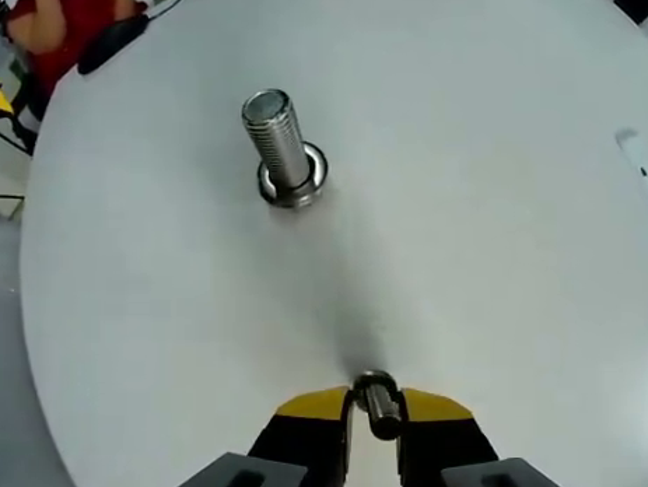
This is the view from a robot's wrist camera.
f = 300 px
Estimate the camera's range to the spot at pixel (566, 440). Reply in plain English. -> It's about 4.1 inches away.
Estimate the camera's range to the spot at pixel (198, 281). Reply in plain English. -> It's about 6.1 inches away.
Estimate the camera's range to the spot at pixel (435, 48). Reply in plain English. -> It's about 7.3 inches away.
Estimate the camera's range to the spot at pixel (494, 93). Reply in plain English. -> It's about 6.7 inches away.
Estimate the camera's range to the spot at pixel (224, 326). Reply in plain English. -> It's about 5.8 inches away.
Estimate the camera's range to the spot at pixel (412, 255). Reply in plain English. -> It's about 5.7 inches away.
